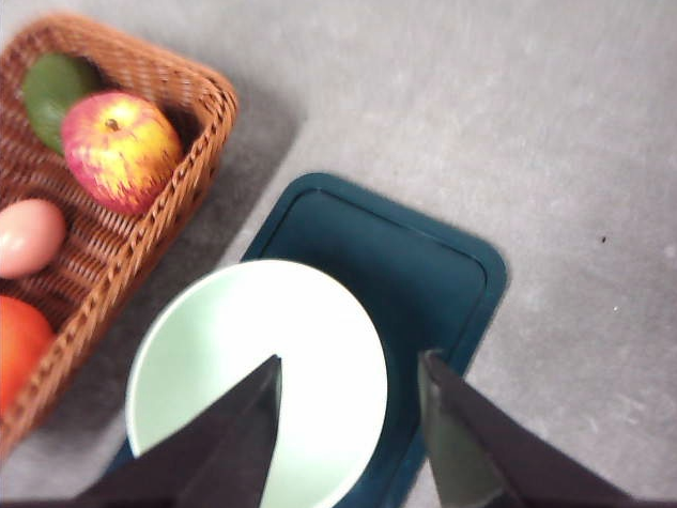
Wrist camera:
range the surface at column 174, row 181 to the surface at column 384, row 431 (cm): 19.2
depth reading for the surface at column 463, row 333 (cm): 29.0
the surface at column 210, row 190 camera range (cm): 36.0
the surface at column 25, row 410 or the surface at column 224, row 492 in front: surface at column 224, row 492
the surface at column 384, row 431 distance to camera (cm): 28.1
